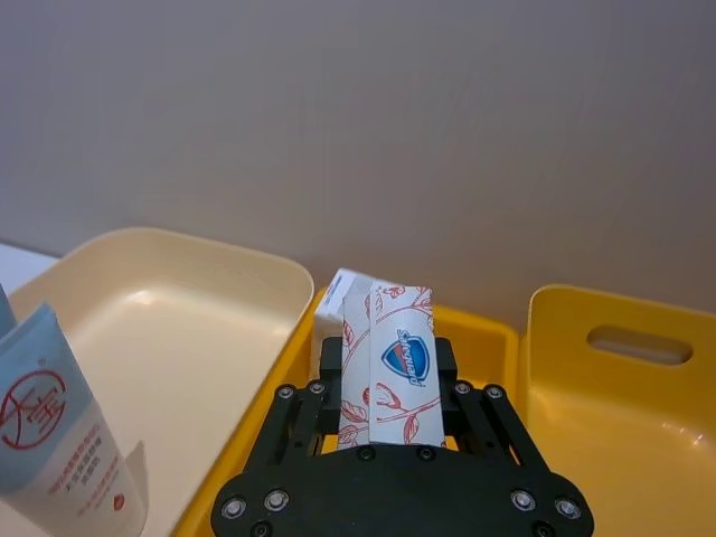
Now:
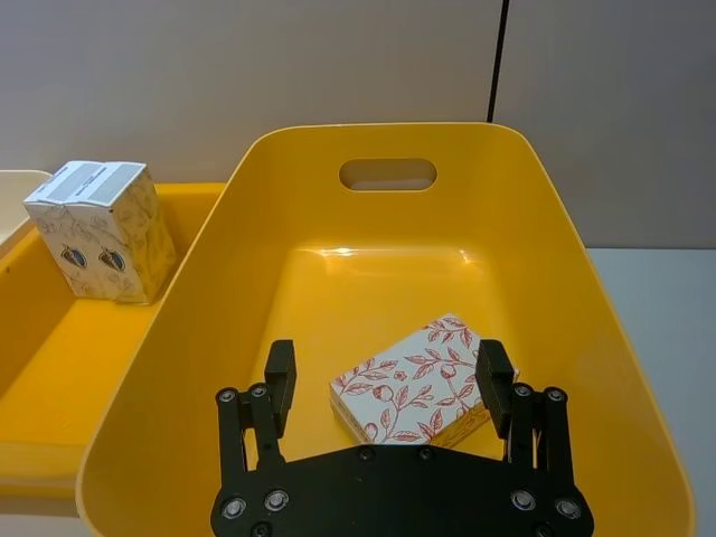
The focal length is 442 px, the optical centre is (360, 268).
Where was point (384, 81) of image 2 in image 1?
[677, 269]
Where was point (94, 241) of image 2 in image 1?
hidden
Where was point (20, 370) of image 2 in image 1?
hidden
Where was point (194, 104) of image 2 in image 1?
[472, 243]
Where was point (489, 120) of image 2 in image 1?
out of view
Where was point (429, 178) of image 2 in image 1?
[680, 356]
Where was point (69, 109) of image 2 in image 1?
[350, 219]
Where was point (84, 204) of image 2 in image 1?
hidden
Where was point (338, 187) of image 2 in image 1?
[582, 343]
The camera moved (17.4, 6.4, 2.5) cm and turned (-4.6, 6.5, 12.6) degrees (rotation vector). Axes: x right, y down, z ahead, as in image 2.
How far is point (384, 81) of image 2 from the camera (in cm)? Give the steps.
Same point in image 1: (677, 269)
Lens distortion: small
Corrected for the turn = (677, 269) rotated by (4.6, -6.5, -12.6) degrees = (599, 175)
Disparity in x = 599 - 384 = 215 px
Pixels from centre = 599 - 360 = 239 px
Depth = (focal length · move right - pixels from centre · move ahead) / disparity = (442 · 17.4 - 239 · 2.5) / 215 = (7690.8 - 597.5) / 215 = 7093.3 / 215 = 33.0 cm
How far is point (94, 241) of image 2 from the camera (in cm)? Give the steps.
Same point in image 1: hidden, so can't triangulate
Depth ≈ 32.2 cm
